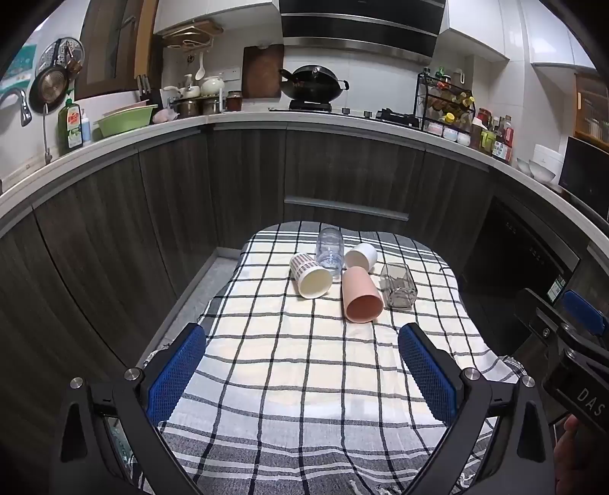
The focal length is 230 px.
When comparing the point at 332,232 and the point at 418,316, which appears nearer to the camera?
the point at 418,316

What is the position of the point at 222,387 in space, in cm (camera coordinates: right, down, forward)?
(-12.2, 19.8, 30.5)

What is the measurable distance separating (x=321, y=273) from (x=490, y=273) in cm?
88.6

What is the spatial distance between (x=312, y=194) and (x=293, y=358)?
2.690 ft

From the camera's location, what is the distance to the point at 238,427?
25.5cm

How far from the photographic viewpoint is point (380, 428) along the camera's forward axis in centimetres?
26.7

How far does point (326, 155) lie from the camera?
3.036 ft

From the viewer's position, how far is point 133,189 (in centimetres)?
57.9

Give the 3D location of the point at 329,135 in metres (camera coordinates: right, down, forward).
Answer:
(0.114, -0.508, 0.869)

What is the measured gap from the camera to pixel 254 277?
0.532 m

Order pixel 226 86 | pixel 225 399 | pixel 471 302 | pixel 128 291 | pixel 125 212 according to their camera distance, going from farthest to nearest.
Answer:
pixel 226 86
pixel 471 302
pixel 128 291
pixel 125 212
pixel 225 399

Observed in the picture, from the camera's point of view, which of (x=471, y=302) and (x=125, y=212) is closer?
(x=125, y=212)

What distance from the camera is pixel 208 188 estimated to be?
1.072 m

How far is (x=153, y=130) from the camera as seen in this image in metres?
0.570

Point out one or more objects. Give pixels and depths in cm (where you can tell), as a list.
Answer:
- spice rack (445,101): 91.5 cm
- plain white cup (362,255): 52.4 cm
- pink cup (360,295)
- clear square glass (398,286)
- checked cloth (289,381): 33.2 cm
- green basin (126,120): 66.4 cm

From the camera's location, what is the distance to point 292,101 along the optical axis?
993 millimetres

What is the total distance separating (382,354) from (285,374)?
0.574 ft

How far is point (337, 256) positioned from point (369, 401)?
324 mm
